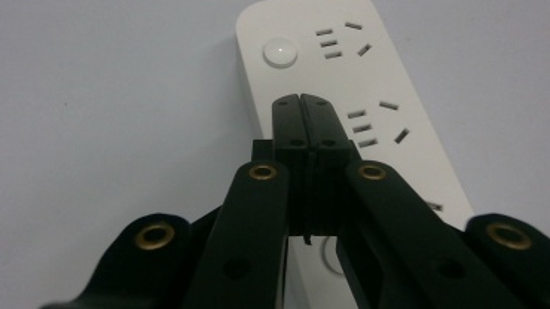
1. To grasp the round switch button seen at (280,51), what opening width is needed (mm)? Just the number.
14
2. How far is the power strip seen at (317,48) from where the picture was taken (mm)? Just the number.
143
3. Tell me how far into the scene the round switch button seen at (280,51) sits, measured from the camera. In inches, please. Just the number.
5.5
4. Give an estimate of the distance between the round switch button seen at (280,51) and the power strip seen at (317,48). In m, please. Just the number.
0.017
